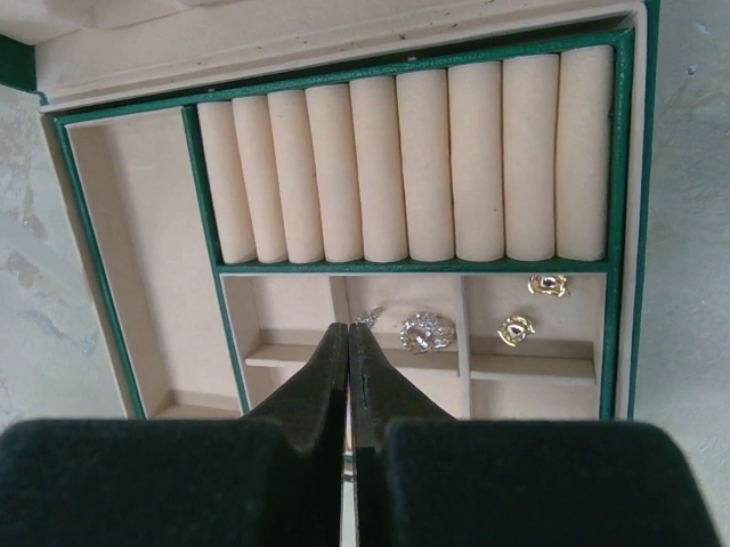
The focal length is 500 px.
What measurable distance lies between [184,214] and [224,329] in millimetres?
55

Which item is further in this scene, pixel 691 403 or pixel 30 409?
pixel 30 409

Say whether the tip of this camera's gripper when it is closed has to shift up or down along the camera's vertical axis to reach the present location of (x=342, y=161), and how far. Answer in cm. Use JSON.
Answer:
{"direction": "up", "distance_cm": 5.7}

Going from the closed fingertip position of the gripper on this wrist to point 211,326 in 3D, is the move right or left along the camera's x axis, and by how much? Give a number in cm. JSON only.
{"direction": "left", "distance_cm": 6.8}

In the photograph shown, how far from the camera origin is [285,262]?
191 millimetres

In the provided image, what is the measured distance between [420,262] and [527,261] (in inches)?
1.39

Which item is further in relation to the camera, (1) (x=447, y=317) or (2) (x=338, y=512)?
(1) (x=447, y=317)

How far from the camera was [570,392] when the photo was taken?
0.184 meters

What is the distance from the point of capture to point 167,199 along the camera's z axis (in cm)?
22.0

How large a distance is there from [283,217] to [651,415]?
0.183 meters

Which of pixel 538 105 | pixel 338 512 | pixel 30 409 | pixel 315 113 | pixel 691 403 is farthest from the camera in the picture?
pixel 30 409

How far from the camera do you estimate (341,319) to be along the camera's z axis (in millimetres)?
197

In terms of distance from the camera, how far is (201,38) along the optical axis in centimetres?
17.1

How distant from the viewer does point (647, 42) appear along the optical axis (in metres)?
0.129

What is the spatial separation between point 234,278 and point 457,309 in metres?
0.093

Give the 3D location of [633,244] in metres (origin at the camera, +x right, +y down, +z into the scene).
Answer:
(0.077, -0.008, 0.143)

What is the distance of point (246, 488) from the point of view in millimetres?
31

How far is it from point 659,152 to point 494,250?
0.268 ft

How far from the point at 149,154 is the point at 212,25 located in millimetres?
72

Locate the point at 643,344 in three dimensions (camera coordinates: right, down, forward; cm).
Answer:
(11.9, 3.1, 21.3)

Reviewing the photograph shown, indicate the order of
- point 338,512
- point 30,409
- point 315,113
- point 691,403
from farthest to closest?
point 30,409 → point 691,403 → point 315,113 → point 338,512

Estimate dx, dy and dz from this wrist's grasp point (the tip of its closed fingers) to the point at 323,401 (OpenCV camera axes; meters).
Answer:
(-0.002, 0.004, -0.064)

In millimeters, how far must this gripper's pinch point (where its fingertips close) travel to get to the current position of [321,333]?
68

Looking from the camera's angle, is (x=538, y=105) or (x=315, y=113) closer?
(x=538, y=105)

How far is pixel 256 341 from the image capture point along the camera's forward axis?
0.221m

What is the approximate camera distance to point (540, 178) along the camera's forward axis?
15.4cm

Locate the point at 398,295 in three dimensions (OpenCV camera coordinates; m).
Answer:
(0.013, 0.009, 0.197)
